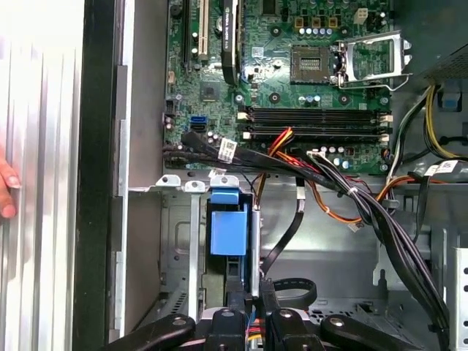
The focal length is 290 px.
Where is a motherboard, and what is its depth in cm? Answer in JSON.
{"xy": [256, 65], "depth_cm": 31.8}
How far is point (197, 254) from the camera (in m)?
0.177
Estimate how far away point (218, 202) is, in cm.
17.3
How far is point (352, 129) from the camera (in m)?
0.305
